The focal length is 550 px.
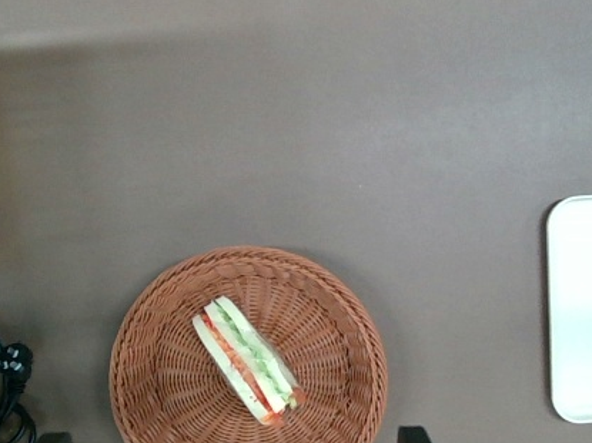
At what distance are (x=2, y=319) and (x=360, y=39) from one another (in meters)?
0.512

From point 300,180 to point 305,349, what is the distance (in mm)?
190

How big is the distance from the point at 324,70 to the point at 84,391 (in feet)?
1.492

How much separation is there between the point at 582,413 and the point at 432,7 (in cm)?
49.9

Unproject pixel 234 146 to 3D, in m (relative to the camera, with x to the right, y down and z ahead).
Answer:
(-0.068, -0.083, 0.622)

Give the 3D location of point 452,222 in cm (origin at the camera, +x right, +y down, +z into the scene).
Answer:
(17.8, 0.2, 62.4)

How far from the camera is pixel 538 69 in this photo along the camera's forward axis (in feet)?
2.025

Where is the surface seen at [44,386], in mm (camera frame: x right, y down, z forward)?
(-289, 191, 632)

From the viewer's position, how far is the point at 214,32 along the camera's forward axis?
0.618 m

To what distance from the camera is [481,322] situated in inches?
24.74

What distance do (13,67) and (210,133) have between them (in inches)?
8.90

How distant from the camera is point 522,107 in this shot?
2.030 feet

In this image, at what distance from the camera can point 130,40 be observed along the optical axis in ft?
2.031

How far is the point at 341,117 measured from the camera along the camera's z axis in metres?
0.620

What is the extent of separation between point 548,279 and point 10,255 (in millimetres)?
612

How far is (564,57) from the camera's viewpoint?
617 millimetres

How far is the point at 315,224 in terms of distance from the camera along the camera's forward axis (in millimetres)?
625

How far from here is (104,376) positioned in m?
0.632
